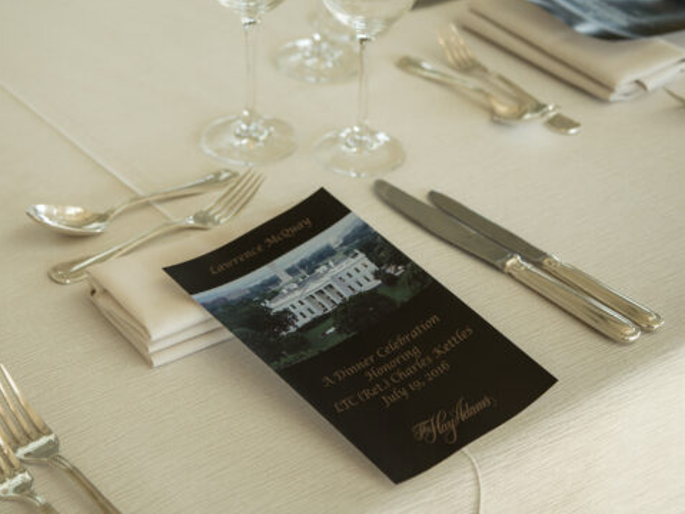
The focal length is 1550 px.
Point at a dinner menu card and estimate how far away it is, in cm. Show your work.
Location: (365, 335)
Edge pixels: (222, 246), (502, 421)
Apparent size = sqrt((502 - 222)^2 + (421 - 246)^2) = 330 px
True size: about 18.1 cm
Depth = focal length * true size / apparent size = 1550 * 18.1 / 330 = 85.0 cm
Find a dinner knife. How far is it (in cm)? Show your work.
Location: (509, 264)
Edge pixels: (375, 183), (635, 338)
Apparent size = sqrt((635 - 375)^2 + (338 - 183)^2) = 303 px
True size: about 17.7 cm
Depth = focal length * true size / apparent size = 1550 * 17.7 / 303 = 90.5 cm
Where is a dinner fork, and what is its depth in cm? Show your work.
Location: (188, 222)
Edge pixels: (53, 279), (262, 179)
Apparent size = sqrt((262 - 53)^2 + (279 - 179)^2) = 232 px
True size: about 14.2 cm
Depth = focal length * true size / apparent size = 1550 * 14.2 / 232 = 94.9 cm
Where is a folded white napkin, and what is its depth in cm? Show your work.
Location: (574, 47)
Edge pixels: (468, 13), (674, 79)
Apparent size = sqrt((674 - 468)^2 + (79 - 13)^2) = 216 px
True size: about 15.3 cm
Depth = focal length * true size / apparent size = 1550 * 15.3 / 216 = 109.8 cm
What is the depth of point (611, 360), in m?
0.848
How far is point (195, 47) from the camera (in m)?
1.144
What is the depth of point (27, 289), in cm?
89.8
